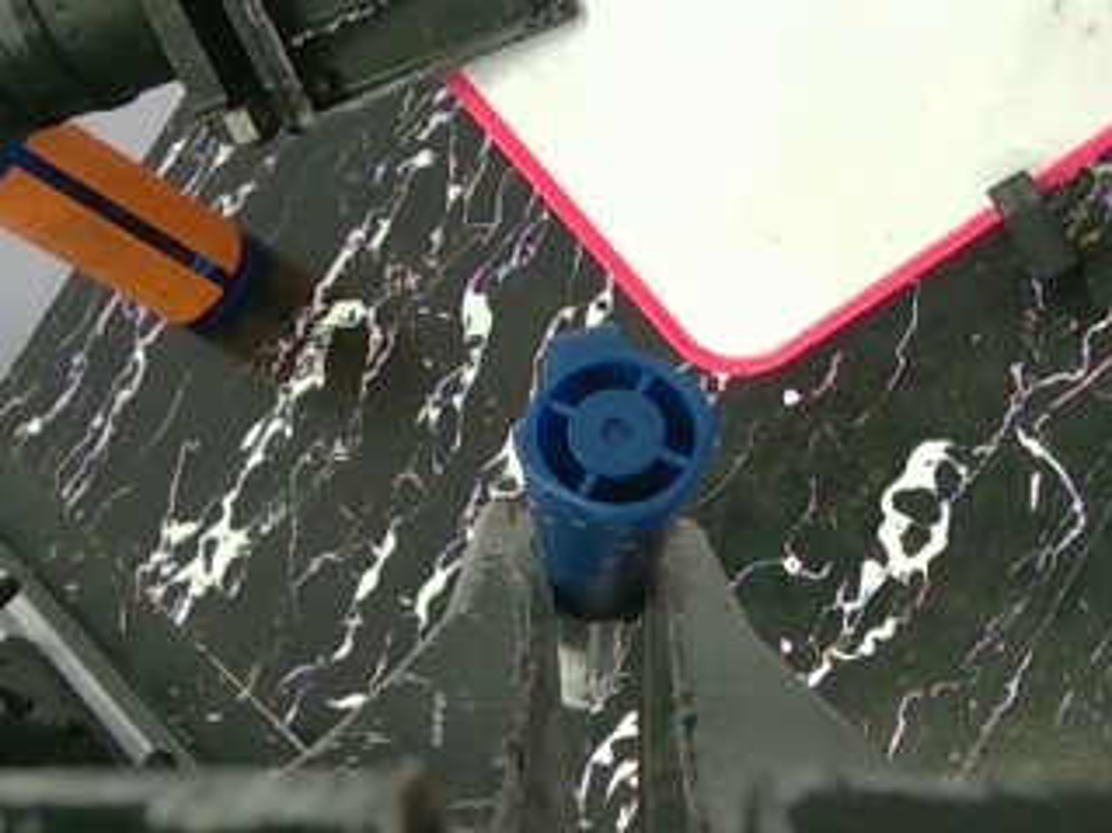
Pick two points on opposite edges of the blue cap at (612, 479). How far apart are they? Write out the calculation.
Real size: about 1.3 cm
Endpoints: (522, 439), (678, 509)
Size in the image = sqrt((678 - 522)^2 + (509 - 439)^2) = 171 px
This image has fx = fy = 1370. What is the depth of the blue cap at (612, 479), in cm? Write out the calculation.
Distance = focal length * real size / size in the image = 1370 * 1.3 / 171 = 10.4 cm
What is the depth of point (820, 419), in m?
0.44
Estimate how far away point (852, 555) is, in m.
0.41
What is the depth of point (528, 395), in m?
0.52
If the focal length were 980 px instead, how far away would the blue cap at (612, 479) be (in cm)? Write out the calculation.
Distance = focal length * real size / size in the image = 980 * 1.3 / 171 = 7.5 cm
